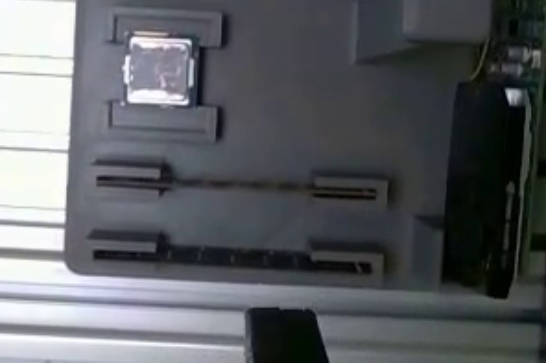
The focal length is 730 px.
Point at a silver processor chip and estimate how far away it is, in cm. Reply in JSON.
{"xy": [161, 61], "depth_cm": 35.9}
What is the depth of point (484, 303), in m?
0.381
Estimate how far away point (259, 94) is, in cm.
37.1
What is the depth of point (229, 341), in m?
0.382
